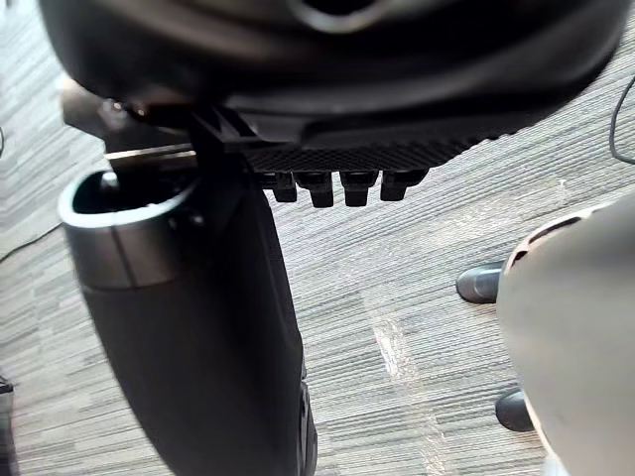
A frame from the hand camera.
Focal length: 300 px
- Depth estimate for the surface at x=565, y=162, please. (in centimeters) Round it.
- 50 cm
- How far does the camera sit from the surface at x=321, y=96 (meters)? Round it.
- 0.05 m
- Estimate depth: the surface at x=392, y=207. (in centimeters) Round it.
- 59 cm
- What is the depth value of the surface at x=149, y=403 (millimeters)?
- 51 mm
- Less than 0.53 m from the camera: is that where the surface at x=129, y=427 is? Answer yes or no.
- no
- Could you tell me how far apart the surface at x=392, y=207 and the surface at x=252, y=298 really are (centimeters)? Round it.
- 56 cm
